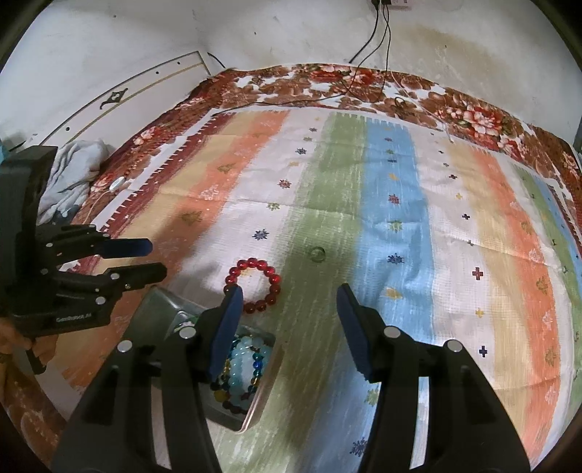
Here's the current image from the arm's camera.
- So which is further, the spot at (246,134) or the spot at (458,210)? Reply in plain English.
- Comparing how far the spot at (246,134) and the spot at (458,210) are from the camera, the farther is the spot at (246,134).
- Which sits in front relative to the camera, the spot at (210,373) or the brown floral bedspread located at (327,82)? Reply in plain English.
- Of the two, the spot at (210,373) and the brown floral bedspread located at (327,82), the one nearest the camera is the spot at (210,373).
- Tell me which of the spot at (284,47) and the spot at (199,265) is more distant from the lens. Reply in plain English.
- Of the spot at (284,47) and the spot at (199,265), the more remote from the camera is the spot at (284,47).
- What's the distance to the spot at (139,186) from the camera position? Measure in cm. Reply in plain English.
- Measured from the camera, the spot at (139,186) is 43.2 cm away.
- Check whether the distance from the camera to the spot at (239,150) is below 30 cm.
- Nope.
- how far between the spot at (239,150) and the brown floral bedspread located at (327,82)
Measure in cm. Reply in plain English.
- The brown floral bedspread located at (327,82) lies at a distance from the spot at (239,150) of about 55.1 cm.
